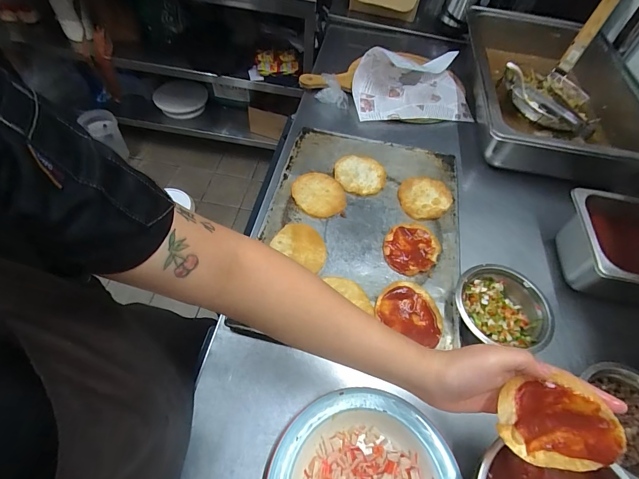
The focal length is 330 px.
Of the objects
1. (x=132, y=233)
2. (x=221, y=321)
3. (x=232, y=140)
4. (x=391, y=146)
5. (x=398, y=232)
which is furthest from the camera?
(x=232, y=140)

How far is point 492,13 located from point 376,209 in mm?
699

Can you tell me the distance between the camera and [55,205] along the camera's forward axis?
0.18 metres

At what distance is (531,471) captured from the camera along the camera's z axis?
0.38 meters

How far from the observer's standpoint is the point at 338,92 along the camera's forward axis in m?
0.75

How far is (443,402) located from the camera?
311mm

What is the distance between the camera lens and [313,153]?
66.2cm

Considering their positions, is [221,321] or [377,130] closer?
[221,321]

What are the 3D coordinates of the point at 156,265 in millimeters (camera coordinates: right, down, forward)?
(-119, 19, 244)

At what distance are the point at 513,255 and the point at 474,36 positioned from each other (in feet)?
2.31

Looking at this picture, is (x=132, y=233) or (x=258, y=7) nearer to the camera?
(x=132, y=233)

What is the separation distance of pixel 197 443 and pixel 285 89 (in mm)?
1292

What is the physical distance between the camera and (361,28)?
994 millimetres

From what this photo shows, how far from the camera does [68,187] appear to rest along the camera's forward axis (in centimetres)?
18.4

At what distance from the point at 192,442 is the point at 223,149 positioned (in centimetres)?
152.0

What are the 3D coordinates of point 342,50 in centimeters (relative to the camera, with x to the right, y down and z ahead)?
(7.6, -62.6, 109.6)

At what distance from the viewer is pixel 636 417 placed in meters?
0.41

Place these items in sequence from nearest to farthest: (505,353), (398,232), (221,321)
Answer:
(505,353)
(221,321)
(398,232)

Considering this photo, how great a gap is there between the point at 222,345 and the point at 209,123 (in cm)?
143.1

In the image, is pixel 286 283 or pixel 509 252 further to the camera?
pixel 509 252

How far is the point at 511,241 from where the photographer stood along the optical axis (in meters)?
0.60

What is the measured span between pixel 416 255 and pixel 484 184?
0.892 feet

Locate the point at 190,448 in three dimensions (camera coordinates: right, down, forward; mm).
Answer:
(-149, 242, 384)
